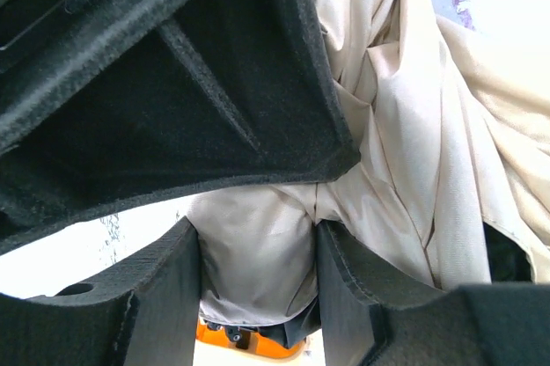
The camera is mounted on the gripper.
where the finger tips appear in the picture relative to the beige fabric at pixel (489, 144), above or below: Below.
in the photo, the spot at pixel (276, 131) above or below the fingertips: Above.
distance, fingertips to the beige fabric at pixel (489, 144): 83 mm.
